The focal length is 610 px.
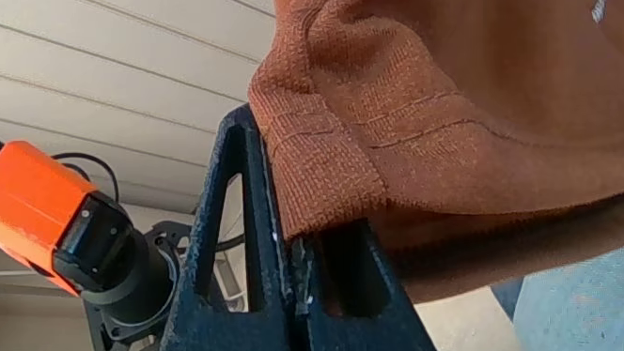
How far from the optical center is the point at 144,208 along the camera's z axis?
1.720m

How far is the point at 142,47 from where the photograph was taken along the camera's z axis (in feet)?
4.297

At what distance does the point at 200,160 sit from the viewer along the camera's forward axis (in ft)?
5.475

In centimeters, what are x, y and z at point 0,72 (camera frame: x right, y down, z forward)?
(-68.5, -22.4, 123.7)

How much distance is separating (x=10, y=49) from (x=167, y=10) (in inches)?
13.70

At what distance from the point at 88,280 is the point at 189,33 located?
0.887 m

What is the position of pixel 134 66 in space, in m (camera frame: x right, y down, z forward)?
(-0.409, -0.251, 1.342)

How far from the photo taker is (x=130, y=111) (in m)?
1.449

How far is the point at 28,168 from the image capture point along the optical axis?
0.498 metres

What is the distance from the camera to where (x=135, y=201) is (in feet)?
5.634

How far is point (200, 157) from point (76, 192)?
1148mm

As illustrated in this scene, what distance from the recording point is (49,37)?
1.211 m

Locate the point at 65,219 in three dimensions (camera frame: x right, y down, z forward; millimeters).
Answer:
(-216, 39, 510)

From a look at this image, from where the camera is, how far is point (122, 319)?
61.0 cm

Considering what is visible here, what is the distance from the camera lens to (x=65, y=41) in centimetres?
123.3
